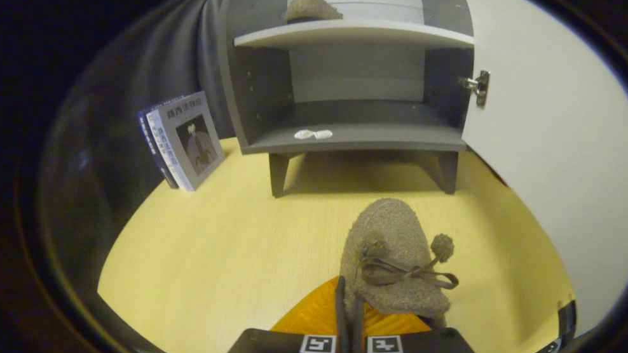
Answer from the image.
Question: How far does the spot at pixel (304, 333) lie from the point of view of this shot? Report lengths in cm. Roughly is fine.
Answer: Estimated at 7 cm.

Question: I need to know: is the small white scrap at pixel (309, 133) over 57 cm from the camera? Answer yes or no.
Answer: no

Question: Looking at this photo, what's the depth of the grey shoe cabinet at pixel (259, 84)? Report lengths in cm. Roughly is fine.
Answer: 32 cm from the camera.

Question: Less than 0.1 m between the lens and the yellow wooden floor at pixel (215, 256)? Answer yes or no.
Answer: no

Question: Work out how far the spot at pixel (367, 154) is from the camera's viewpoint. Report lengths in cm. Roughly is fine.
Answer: The depth is 50 cm.

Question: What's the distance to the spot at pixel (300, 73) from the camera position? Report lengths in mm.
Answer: It's about 505 mm away.

